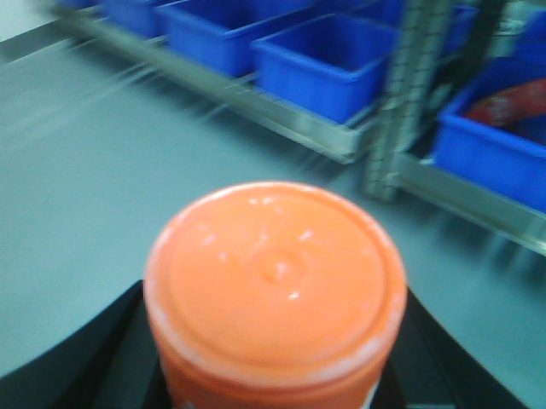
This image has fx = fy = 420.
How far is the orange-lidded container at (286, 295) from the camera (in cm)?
8.7
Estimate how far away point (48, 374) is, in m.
0.075
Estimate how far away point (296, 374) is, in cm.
7.4
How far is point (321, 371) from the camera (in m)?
0.075
